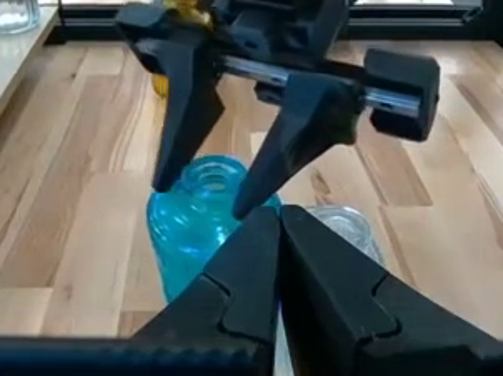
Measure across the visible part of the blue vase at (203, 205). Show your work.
Real size ≈ 6.5 cm
Endpoints: (155, 255), (244, 165)
Size in pixels = √((244 - 155)² + (255 - 165)²) = 127 px
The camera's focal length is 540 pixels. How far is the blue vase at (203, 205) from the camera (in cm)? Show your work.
Distance = focal length × real size / size in pixels = 540 × 6.5 / 127 = 27.6 cm
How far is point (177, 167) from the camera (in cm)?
28.7
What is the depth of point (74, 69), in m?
0.584
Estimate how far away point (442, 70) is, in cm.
59.4
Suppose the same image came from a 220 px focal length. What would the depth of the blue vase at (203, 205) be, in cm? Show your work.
Distance = focal length × real size / size in pixels = 220 × 6.5 / 127 = 11.3 cm
